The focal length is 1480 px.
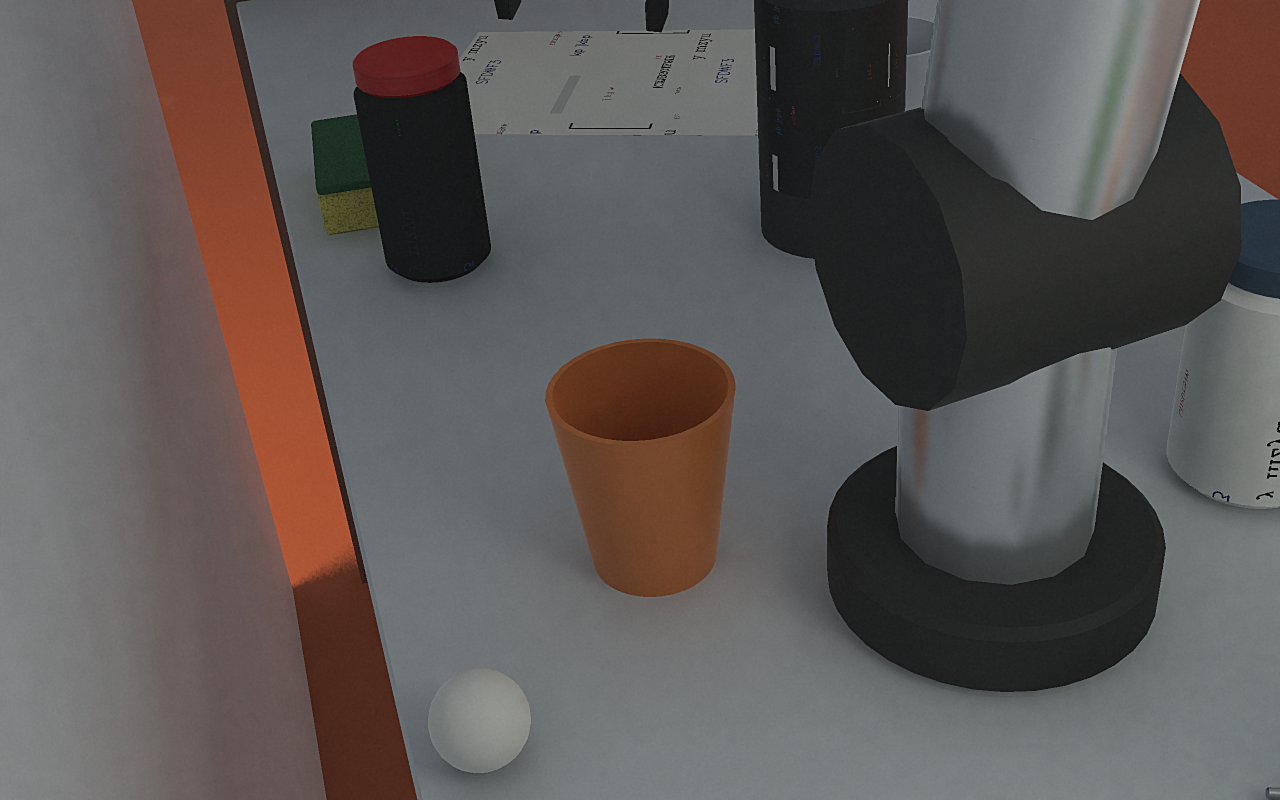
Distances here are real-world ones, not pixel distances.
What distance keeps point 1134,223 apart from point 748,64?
69.6cm

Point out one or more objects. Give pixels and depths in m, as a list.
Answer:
- ball (479,720): 0.556 m
- cup (646,483): 0.609 m

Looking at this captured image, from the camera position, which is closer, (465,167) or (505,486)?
(505,486)

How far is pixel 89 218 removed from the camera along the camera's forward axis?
2.400 feet

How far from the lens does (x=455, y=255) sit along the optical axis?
89.7 centimetres

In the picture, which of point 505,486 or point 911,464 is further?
point 505,486

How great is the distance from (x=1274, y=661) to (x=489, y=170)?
0.630m

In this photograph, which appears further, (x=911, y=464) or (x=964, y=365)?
(x=911, y=464)

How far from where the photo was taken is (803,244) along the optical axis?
89.6 centimetres

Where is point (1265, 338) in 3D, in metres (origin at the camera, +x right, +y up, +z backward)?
(0.263, 0.026, -0.621)

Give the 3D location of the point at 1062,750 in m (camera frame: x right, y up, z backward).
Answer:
(0.162, -0.134, -0.567)

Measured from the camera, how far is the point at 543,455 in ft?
2.465

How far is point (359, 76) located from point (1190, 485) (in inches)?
19.61

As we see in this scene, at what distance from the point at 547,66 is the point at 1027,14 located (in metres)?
0.781

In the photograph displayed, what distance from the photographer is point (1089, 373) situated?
548mm

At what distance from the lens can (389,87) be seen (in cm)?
83.5

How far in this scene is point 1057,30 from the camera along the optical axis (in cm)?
45.1

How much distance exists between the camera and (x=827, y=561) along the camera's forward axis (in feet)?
2.130
